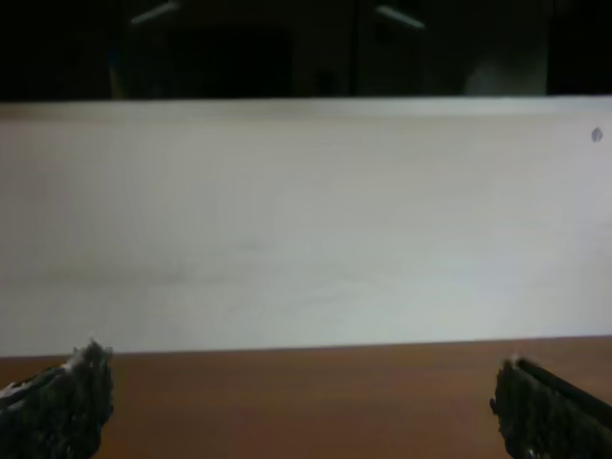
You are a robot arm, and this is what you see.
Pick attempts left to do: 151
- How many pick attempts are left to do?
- 151 pick attempts
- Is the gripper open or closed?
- It is open
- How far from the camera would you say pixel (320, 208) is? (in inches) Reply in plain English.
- Depth: 24.4 inches.
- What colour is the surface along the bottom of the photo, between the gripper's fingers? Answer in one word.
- Brown
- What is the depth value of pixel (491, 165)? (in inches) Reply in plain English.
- Roughly 24.3 inches.
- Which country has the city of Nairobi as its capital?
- Kenya
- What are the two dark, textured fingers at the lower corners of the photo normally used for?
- They are used for gripping and holding objects.
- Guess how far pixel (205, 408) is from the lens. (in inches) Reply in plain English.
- Close to 20.4 inches.
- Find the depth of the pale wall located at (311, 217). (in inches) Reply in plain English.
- 24.5 inches.
